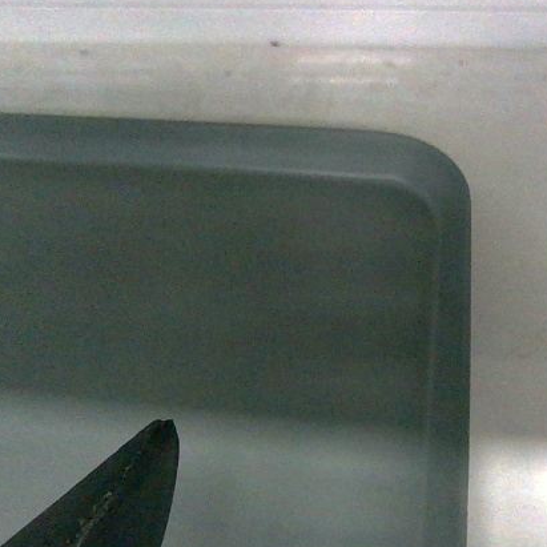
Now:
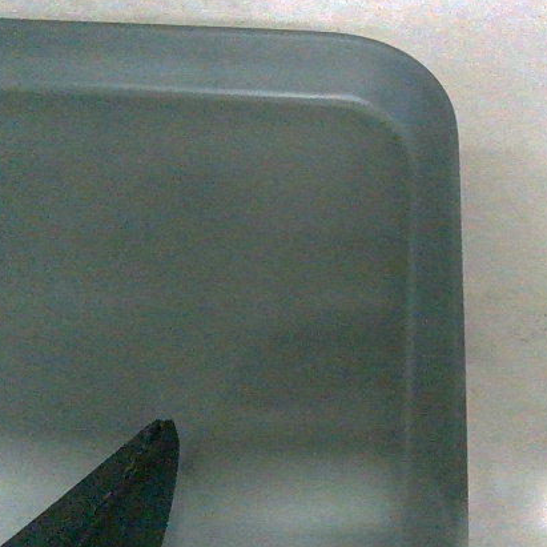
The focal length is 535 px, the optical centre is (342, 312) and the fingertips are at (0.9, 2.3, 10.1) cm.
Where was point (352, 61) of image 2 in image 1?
[393, 152]
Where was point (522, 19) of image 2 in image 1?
[529, 124]
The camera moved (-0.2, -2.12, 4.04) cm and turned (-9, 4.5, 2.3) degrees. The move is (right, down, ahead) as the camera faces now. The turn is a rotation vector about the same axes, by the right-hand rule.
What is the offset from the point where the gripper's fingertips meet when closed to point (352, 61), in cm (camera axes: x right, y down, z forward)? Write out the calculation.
In image 1: (393, 152)
Lens distortion: small
Corrected for the turn = (393, 152) rotated by (9, -4.5, -2.3) degrees = (344, 55)
Parallax in x = 344 - 352 = -8 px, too small to triangulate
Depth by eye ≈ 14.8 cm
Right of the camera = (x - centre x) × depth / focal length = (352 - 342) × 14.8 / 535 = 0.3 cm
Down from the camera = (y - centre y) × depth / focal length = (61 - 312) × 14.8 / 535 = -6.9 cm
Offset = (right, down, depth) - fingertips = (0.3, -6.9, 14.8) - (0.9, 2.3, 10.1) = (-0.6, -9.2, 4.7) cm
Is that point where the fingertips would close? no
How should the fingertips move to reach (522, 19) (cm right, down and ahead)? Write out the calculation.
In image 1: (529, 124)
Lens distortion: small
Corrected for the turn = (529, 124) rotated by (9, -4.5, -2.3) degrees = (485, 22)
Parallax in x = 485 - 522 = -37 px
Pixels from centre = 485 - 342 = 143 px
Depth = (focal length × move right - pixels from centre × move ahead) / parallax = (535 × (-0.2) - 143 × 4.04) / (-37) = (-107 - 577.72) / (-37) = -684.72 / (-37) = 18.5 cm
Right of the camera ≈ 6.3 cm
Down from the camera ≈ -10.3 cm
Offset = (right, down, depth) - fingertips = (6.3, -10.3, 18.5) - (0.9, 2.3, 10.1) = (5.4, -12.6, 8.4) cm
Is that point where the fingertips would close? no
